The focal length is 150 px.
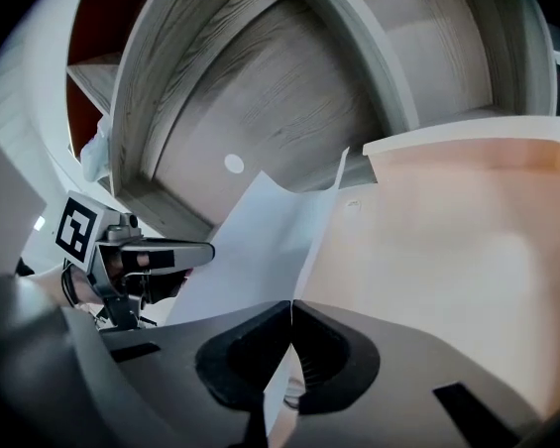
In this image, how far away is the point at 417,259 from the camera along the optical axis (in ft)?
0.29

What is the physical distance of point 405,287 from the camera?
0.08 meters

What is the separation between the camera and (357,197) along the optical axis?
0.17 m

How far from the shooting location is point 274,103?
0.720 ft

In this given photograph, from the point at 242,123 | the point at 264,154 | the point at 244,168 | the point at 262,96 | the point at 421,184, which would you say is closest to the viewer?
the point at 421,184

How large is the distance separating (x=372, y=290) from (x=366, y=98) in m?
0.27

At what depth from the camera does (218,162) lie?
33.6 cm

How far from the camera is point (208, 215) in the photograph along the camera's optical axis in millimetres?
512

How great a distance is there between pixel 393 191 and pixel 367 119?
15.3 cm

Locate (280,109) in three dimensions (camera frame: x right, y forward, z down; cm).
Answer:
(-0.3, 22.5, -19.9)

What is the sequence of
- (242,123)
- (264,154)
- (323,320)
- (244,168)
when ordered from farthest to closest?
(244,168), (264,154), (242,123), (323,320)

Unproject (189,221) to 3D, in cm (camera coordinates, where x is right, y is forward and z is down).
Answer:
(-32.7, 50.5, -1.0)

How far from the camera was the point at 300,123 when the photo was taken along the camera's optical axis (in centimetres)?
23.5

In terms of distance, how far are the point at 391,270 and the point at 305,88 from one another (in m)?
0.27

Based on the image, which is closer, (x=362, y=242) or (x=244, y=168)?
(x=362, y=242)

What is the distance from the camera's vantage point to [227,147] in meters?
0.30

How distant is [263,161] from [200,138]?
15.4cm

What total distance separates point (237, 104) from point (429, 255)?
34.3 cm

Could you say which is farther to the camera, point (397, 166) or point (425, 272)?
point (397, 166)

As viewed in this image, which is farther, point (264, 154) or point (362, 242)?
point (264, 154)

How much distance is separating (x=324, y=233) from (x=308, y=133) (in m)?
0.19

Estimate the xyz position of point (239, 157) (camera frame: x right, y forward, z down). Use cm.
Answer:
(-9.2, 31.6, -14.9)

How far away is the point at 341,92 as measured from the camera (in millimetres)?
180
